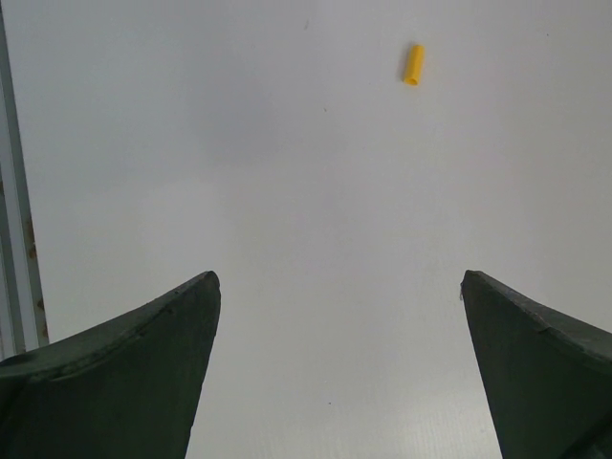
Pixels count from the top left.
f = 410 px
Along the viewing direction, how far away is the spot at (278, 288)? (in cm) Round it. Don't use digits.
thirty-three centimetres
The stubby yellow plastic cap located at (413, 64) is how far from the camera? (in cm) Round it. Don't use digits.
thirty-three centimetres
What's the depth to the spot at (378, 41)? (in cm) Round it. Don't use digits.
thirty-four centimetres
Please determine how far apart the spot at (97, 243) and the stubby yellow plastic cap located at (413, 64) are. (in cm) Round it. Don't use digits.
twenty-nine centimetres
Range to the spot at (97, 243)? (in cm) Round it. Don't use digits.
thirty-four centimetres
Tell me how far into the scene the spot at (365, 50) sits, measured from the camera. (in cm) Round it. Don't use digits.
thirty-four centimetres
